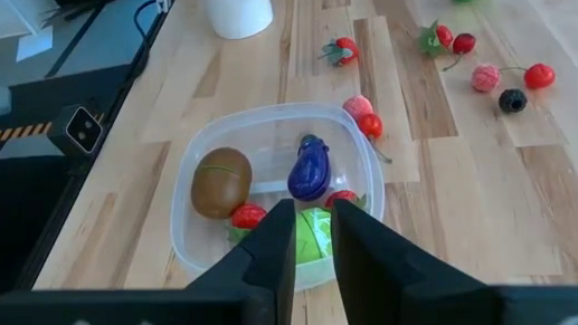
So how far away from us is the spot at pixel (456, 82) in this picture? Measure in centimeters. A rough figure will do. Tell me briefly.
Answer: About 40 cm.
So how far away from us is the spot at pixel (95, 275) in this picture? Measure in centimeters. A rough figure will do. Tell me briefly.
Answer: About 33 cm.
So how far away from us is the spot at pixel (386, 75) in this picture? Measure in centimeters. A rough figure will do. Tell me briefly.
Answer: About 42 cm.
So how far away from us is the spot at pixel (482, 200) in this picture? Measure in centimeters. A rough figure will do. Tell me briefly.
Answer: About 31 cm.
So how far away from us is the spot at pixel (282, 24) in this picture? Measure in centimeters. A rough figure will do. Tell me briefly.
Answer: About 54 cm.
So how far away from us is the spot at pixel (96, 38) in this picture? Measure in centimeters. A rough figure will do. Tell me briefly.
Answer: About 234 cm.
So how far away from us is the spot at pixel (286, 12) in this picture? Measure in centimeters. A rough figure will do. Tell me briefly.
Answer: 56 cm from the camera.
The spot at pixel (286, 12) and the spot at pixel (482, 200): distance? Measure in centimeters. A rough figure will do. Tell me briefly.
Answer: Close to 40 cm.
